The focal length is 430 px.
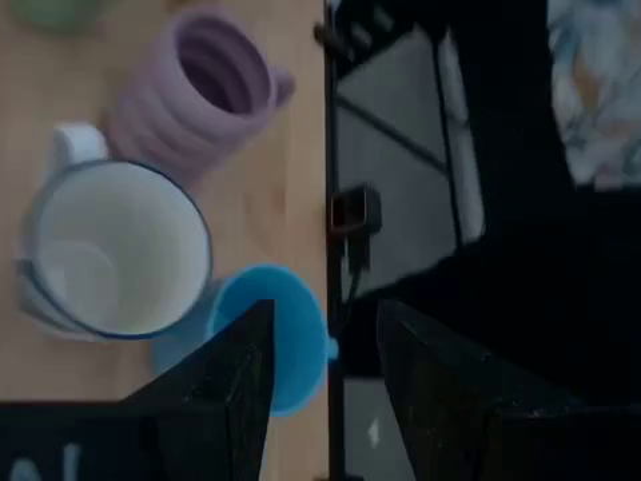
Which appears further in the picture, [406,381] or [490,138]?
[490,138]

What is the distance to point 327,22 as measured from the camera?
1.846 feet

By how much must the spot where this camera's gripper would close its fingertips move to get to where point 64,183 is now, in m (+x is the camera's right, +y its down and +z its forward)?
(-0.114, -0.045, 0.071)

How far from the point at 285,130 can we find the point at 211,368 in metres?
0.407

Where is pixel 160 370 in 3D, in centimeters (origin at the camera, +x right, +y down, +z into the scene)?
(-10.7, 8.8, 28.2)

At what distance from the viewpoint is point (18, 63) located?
0.278m

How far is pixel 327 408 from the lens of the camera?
0.397 m

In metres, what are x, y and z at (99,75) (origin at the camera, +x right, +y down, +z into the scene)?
(-0.169, -0.126, 0.319)

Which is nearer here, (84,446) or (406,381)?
(84,446)

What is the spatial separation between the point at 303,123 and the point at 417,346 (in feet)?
1.395

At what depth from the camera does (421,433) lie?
3.14 inches

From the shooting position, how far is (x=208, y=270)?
221 millimetres

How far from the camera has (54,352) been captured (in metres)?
0.252

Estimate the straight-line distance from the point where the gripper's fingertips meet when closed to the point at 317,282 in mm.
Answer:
320

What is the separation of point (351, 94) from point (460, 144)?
0.991 metres

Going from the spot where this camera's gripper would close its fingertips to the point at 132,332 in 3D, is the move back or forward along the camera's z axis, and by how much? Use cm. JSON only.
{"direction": "forward", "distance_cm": 8.3}

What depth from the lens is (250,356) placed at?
0.239 ft

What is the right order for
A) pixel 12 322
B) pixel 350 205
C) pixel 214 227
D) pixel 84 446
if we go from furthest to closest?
pixel 350 205 > pixel 214 227 > pixel 12 322 > pixel 84 446

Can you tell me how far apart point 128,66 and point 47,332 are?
0.707 ft

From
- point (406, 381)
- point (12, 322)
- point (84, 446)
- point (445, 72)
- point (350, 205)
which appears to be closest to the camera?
point (84, 446)

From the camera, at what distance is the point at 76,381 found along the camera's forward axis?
0.257 metres

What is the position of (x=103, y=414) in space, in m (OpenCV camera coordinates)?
(-0.018, 0.014, 0.033)

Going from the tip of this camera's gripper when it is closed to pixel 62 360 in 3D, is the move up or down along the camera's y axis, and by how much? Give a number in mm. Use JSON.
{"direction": "down", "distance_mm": 54}

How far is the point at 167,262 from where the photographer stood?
0.207 meters

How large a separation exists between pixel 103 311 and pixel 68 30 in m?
0.211

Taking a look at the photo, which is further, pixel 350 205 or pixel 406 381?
pixel 350 205

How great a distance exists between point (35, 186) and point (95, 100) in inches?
3.29
